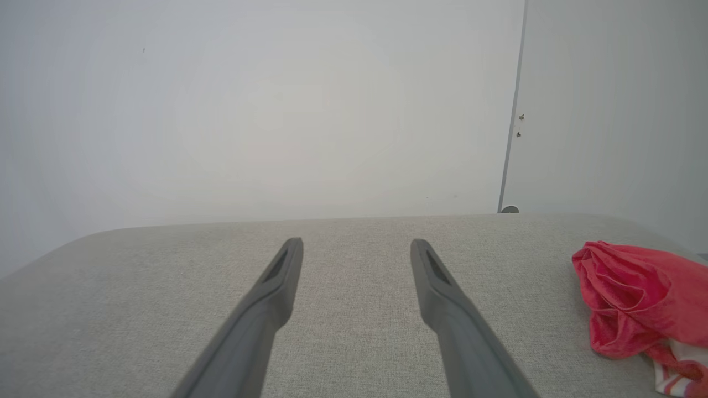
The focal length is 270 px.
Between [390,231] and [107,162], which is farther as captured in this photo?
[107,162]

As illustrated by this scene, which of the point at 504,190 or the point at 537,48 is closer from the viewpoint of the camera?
the point at 537,48

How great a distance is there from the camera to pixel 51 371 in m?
0.24

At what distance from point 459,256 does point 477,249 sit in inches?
1.18

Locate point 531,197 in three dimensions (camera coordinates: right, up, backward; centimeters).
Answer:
(40.9, 0.3, -62.5)

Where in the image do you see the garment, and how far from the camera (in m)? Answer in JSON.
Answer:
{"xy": [635, 296], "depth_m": 0.203}

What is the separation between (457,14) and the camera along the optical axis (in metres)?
0.49

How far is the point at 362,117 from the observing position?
23.37 inches

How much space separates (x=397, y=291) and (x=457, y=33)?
0.49 m

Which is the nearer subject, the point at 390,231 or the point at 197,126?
the point at 390,231

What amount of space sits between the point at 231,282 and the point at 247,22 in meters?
0.49

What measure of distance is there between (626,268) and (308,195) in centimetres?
58.0

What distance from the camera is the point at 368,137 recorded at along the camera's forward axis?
61.0 cm

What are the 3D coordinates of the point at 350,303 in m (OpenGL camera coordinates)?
(-0.003, -0.105, -0.276)

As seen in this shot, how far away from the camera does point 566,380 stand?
0.19 metres

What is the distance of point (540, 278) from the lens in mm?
287

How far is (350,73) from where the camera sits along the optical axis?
1.829ft

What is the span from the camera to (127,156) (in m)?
0.69
